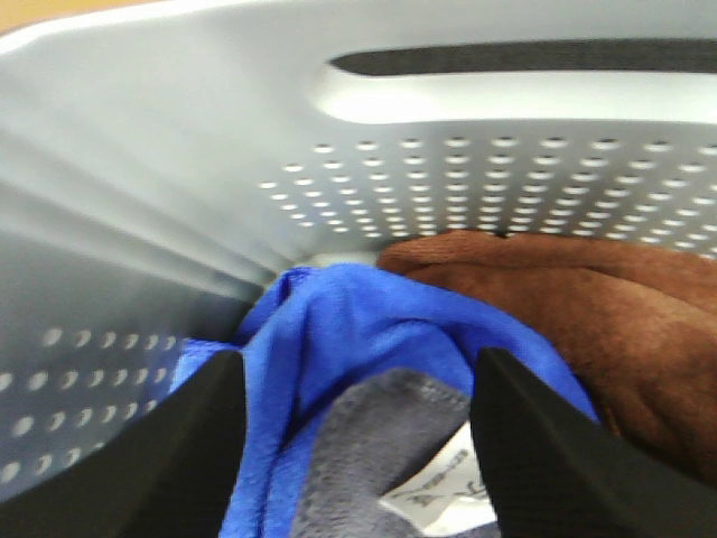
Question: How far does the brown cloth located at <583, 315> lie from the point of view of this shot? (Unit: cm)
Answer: 17.8

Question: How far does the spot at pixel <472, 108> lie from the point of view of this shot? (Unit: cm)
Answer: 11.2

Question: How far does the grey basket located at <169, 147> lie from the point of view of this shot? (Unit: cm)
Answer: 12.2

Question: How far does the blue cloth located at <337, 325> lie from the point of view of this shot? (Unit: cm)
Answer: 15.7

